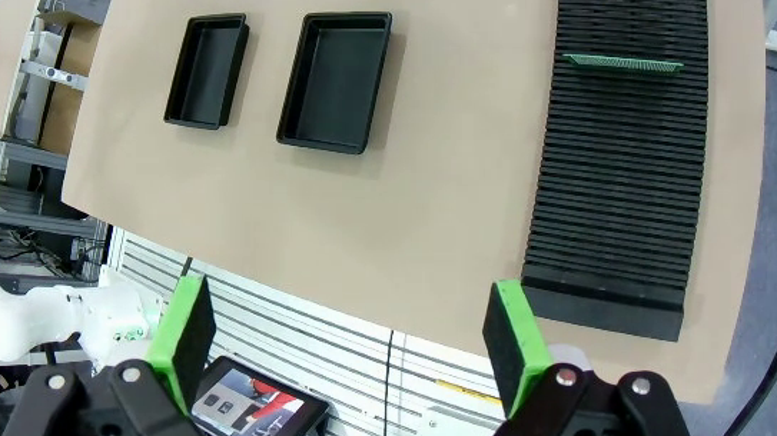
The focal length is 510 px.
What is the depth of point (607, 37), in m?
0.504
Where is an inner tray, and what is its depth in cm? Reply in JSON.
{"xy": [209, 62], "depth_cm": 84.0}
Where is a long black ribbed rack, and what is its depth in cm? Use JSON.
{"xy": [607, 262], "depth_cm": 46.2}
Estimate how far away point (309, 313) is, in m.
0.800
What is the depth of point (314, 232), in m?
0.673
